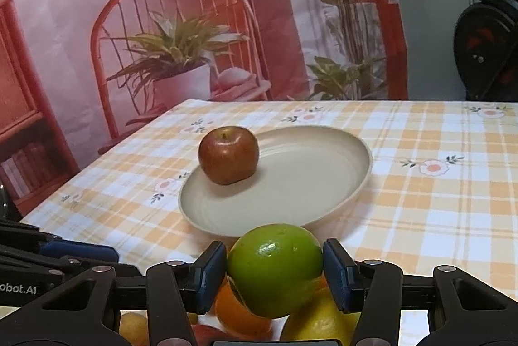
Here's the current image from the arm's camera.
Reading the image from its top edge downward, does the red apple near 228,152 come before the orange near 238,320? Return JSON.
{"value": "yes"}
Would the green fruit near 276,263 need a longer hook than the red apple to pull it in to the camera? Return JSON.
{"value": "no"}
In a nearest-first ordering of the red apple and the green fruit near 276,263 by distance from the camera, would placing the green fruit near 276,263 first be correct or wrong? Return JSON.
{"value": "correct"}
